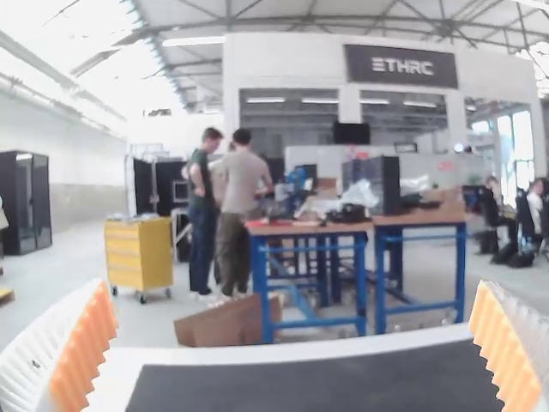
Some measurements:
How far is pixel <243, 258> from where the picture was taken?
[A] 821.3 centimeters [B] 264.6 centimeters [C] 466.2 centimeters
C
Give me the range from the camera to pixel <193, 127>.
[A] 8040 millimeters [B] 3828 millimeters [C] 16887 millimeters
A
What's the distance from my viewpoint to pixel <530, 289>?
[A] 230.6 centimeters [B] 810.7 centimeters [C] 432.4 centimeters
C
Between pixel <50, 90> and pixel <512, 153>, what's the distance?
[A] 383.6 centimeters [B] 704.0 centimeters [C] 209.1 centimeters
B
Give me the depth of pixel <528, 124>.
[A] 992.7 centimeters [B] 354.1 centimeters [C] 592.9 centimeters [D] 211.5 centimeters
C
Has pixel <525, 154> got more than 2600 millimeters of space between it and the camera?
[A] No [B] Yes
B
